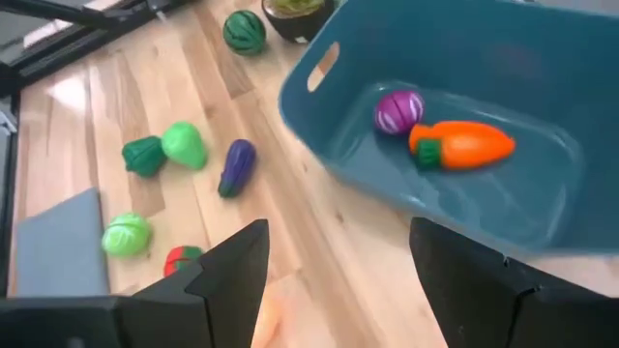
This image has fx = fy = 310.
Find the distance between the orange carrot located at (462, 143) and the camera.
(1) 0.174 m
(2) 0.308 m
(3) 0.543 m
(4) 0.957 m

2

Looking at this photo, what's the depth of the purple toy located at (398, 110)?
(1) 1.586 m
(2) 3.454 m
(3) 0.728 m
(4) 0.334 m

4

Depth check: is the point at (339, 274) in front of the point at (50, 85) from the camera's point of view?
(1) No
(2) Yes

2

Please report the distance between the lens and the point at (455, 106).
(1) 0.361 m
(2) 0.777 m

1

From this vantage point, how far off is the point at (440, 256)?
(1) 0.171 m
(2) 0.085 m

2

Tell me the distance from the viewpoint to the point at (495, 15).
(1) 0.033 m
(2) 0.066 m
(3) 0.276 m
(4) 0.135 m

3

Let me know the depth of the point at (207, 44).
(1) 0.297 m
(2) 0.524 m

2

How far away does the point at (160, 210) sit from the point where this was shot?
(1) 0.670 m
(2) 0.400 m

2

